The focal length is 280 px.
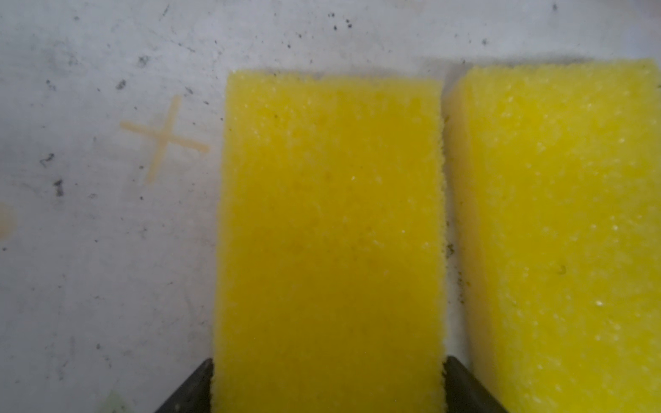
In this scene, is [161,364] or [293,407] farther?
[161,364]

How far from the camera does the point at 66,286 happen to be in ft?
0.326

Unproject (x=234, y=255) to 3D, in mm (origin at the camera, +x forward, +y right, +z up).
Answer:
(81, -27, -13)

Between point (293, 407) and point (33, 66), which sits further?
point (33, 66)

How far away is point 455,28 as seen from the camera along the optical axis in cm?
11.8

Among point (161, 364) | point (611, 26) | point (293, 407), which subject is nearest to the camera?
point (293, 407)

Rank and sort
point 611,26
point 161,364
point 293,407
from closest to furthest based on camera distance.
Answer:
point 293,407 < point 161,364 < point 611,26

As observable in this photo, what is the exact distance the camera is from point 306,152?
0.087m

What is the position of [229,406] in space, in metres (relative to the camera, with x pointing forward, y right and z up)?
(0.076, -0.027, -0.051)

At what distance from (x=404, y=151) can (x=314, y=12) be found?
2.74 inches

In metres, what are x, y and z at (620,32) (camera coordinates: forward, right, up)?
(0.121, 0.122, 0.068)

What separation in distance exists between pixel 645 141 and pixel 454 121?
60 mm

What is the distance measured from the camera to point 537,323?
83mm

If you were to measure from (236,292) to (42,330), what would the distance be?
0.251ft

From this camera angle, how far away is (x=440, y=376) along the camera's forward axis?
80mm

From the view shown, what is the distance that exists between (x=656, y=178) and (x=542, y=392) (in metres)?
0.072

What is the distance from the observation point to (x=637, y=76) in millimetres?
95

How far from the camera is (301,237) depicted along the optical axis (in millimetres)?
82

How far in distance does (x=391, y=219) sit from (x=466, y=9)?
9.5 centimetres

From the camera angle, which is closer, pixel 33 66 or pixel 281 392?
pixel 281 392

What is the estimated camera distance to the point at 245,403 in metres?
0.076

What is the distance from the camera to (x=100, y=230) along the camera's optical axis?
0.102 m
